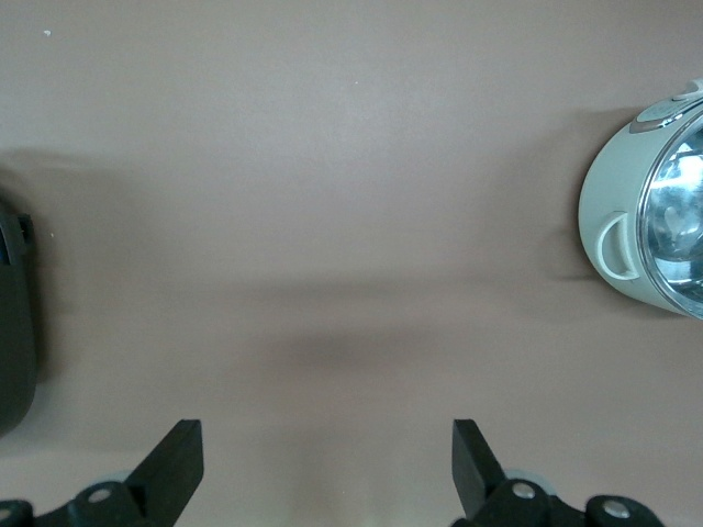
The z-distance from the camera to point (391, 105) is five hundred twenty-six millimetres.
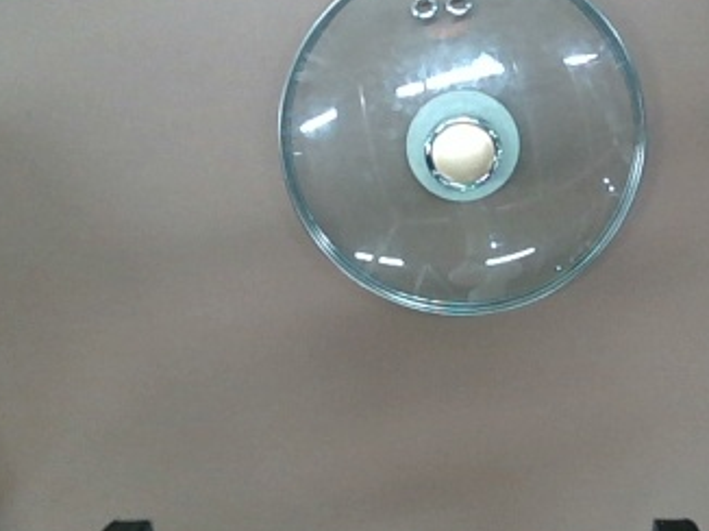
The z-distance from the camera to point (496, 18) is five hundred twenty-three millimetres.
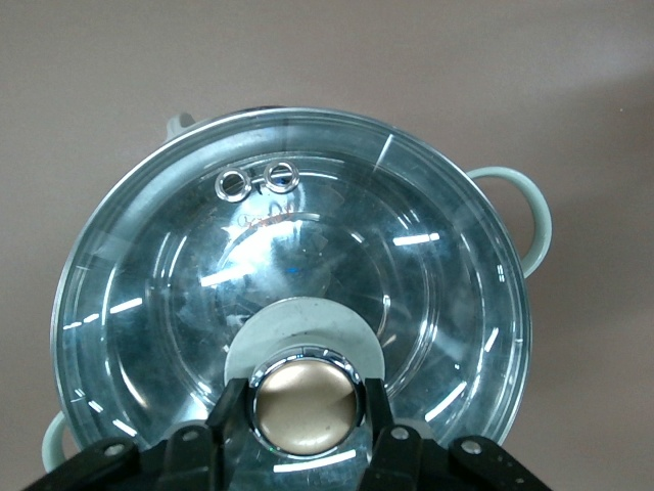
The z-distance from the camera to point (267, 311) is one hundred seventy-one millimetres.
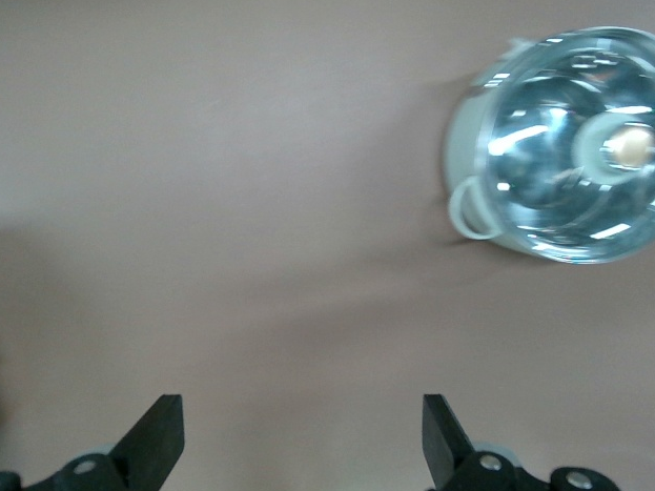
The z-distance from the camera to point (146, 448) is one hundred twenty millimetres.
